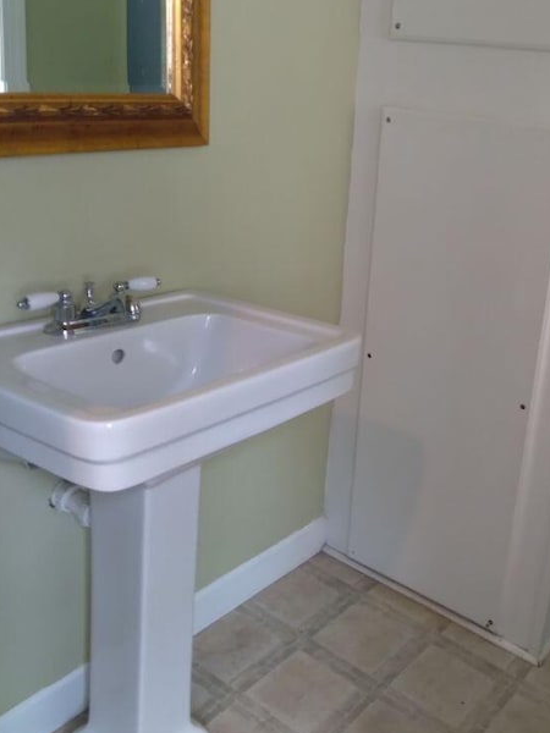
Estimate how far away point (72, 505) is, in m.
1.275
